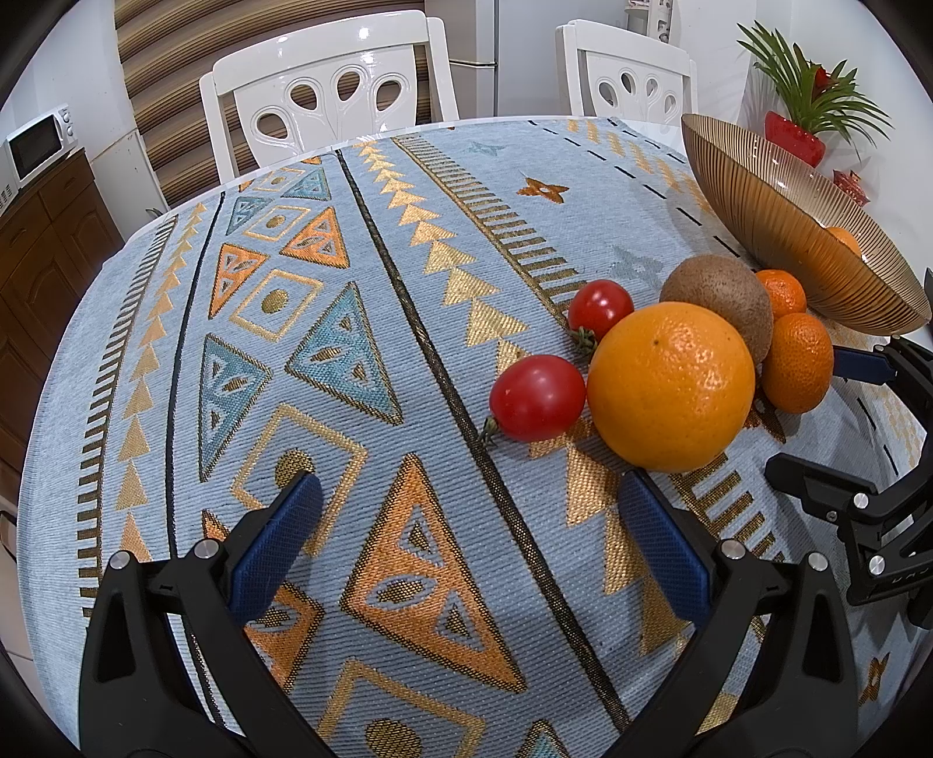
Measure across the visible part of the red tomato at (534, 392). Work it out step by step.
Real size ≈ 2.7 cm
Endpoints: (518, 361), (557, 435)
Size in the image = √((557 − 518)² + (435 − 361)²) = 84 px
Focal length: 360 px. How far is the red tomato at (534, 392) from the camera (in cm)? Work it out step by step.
Distance from the camera = focal length × real size ÷ size in the image = 360 × 2.7 ÷ 84 = 11.6 cm
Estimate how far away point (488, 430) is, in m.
0.13
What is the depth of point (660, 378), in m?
0.09
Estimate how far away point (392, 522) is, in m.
0.11
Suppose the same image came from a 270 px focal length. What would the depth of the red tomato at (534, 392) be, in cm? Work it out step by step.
Distance from the camera = focal length × real size ÷ size in the image = 270 × 2.7 ÷ 84 = 8.7 cm
